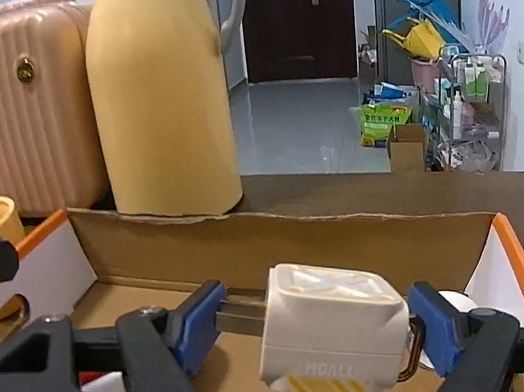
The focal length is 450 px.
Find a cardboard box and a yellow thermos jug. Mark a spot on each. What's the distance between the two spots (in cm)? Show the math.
Cardboard box: pixel (408, 139), depth ≈ 208.2 cm
Yellow thermos jug: pixel (155, 45), depth ≈ 36.5 cm
Difference in the image plane ≈ 57.7 cm
Depth difference = 208.2 − 36.5 = 171.7 cm
Straight-line distance = √(difference in the image plane² + depth difference²) = √(57.7² + 171.7²) = 181.1 cm
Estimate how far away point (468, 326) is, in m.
0.096
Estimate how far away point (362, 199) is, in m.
0.466
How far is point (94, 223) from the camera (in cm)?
31.9
